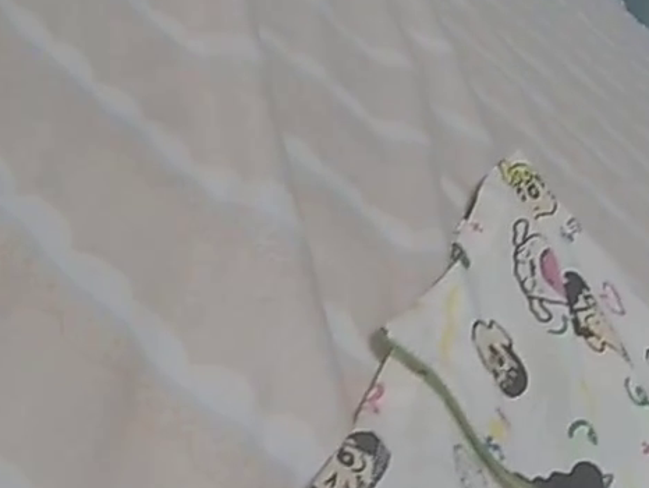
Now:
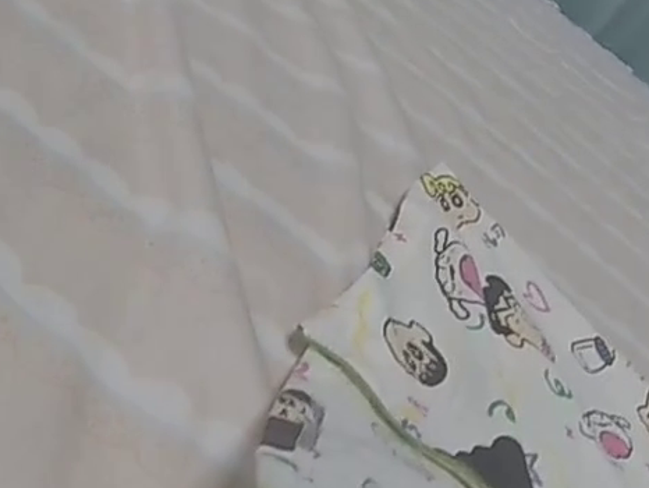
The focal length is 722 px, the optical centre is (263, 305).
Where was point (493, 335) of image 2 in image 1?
[574, 338]
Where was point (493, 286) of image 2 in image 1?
[572, 283]
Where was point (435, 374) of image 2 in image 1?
[516, 383]
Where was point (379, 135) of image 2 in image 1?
[452, 119]
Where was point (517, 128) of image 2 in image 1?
[588, 123]
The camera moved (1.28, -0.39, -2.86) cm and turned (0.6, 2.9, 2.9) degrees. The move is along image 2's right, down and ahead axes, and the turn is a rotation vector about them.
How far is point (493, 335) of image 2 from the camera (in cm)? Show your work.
In image 1: (574, 338)
Lens distortion: too large to triangulate
Estimated depth ≈ 39.1 cm
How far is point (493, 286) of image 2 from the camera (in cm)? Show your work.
In image 1: (572, 283)
Lens distortion: too large to triangulate
Estimated depth ≈ 42.4 cm
